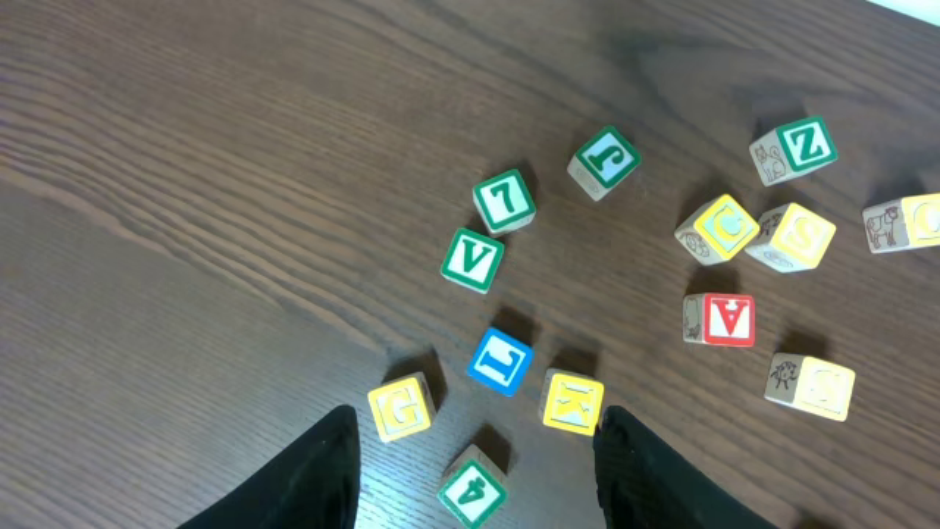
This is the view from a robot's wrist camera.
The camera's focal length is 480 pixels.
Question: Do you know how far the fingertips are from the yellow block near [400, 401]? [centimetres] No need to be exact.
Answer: The fingertips are 19cm from the yellow block near [400, 401].

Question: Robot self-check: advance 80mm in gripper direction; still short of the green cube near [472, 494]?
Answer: yep

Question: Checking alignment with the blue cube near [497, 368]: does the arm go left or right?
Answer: My answer: right.

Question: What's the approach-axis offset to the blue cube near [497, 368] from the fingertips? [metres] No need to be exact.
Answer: Approx. 0.15m.

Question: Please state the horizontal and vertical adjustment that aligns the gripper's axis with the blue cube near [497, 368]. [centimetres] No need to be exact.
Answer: Aligning the claw with the blue cube near [497, 368] in the gripper's own frame takes 1cm to the right and 10cm down.

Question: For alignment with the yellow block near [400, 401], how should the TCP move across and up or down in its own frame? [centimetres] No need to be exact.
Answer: Aligning the claw with the yellow block near [400, 401] in the tool frame takes 4cm to the left and 12cm down.

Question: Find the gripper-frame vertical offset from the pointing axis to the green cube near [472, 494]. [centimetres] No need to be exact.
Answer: In gripper coordinates, the vertical correction needed to align with the green cube near [472, 494] is 16cm down.

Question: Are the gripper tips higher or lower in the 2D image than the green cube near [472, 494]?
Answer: The gripper tips are higher in the 2D image.

